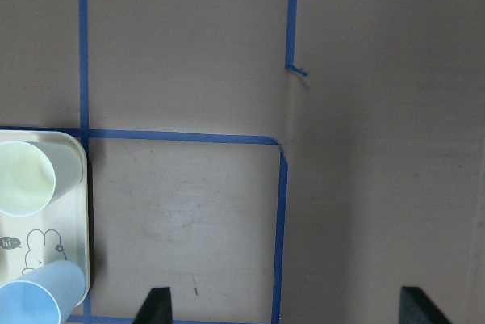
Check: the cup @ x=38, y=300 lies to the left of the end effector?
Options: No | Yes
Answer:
Yes
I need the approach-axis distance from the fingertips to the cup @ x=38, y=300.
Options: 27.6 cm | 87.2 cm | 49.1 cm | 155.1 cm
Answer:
27.6 cm
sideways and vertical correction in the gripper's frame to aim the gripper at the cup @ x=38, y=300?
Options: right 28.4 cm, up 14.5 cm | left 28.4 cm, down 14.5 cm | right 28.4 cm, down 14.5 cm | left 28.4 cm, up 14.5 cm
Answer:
left 28.4 cm, down 14.5 cm
